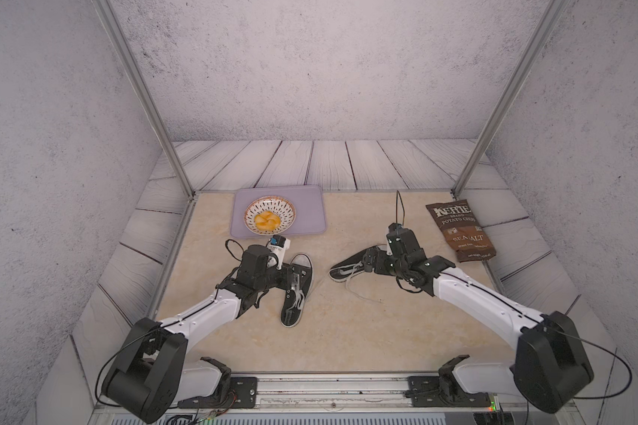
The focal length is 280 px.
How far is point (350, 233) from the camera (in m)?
1.10
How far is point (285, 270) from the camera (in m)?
0.76
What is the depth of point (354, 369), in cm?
79.0
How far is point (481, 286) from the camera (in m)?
0.53
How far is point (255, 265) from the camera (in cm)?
67.1
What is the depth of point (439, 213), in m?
1.13
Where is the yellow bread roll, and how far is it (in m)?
(267, 221), 1.081 m
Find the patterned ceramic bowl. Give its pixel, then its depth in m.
(269, 215), 1.104 m
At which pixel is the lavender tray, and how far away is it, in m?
(259, 212), 1.145 m
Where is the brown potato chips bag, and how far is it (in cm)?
(456, 218), 109.7 cm
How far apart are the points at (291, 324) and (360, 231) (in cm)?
45.3
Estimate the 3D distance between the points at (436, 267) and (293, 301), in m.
0.46
